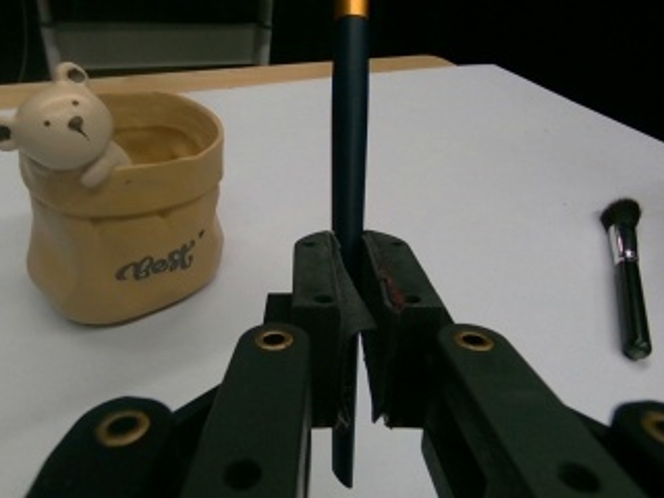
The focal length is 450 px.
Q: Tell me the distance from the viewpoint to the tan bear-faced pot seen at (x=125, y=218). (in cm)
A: From the viewpoint of this photo, the tan bear-faced pot seen at (x=125, y=218) is 16.1 centimeters away.
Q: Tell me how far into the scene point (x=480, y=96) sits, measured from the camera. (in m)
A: The z-distance from the camera to point (x=480, y=96) is 0.515 meters.
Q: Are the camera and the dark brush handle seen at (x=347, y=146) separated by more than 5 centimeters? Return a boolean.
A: true
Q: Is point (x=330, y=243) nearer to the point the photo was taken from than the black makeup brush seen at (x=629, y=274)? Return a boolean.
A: true
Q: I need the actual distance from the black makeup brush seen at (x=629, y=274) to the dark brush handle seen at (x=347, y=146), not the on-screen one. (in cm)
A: A string stretched from the black makeup brush seen at (x=629, y=274) to the dark brush handle seen at (x=347, y=146) would measure 25.4 centimeters.
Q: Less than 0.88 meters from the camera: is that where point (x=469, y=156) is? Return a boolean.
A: true
